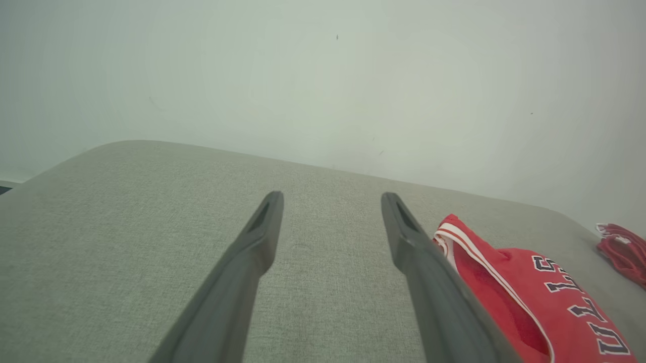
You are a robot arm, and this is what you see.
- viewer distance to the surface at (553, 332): 21.2 cm
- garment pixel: (535, 297)
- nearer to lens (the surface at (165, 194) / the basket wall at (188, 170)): basket wall not found
